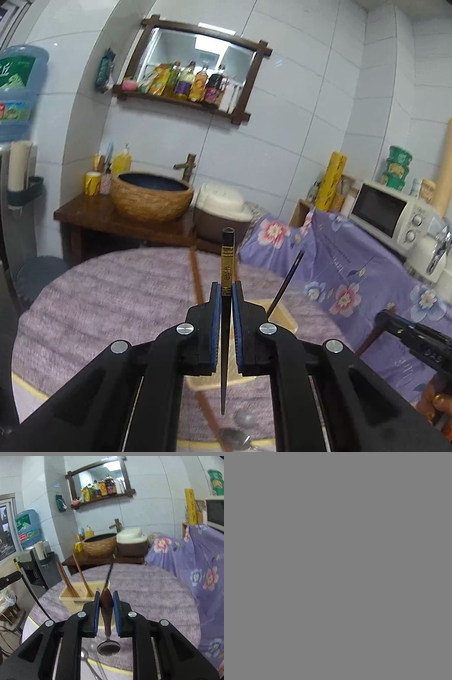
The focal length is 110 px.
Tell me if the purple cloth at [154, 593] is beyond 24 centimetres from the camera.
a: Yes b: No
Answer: a: Yes
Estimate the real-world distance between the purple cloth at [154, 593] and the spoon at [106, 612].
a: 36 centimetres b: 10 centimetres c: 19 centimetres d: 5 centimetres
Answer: a: 36 centimetres
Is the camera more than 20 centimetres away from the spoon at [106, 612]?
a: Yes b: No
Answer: b: No
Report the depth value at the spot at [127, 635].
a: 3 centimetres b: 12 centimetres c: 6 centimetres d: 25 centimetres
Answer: c: 6 centimetres
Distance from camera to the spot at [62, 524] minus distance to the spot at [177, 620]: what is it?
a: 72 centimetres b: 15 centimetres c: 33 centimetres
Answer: a: 72 centimetres
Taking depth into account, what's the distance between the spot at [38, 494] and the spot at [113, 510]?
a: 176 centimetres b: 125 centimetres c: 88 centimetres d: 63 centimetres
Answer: c: 88 centimetres
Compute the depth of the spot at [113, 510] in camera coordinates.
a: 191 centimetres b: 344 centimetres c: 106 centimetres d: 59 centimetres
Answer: c: 106 centimetres
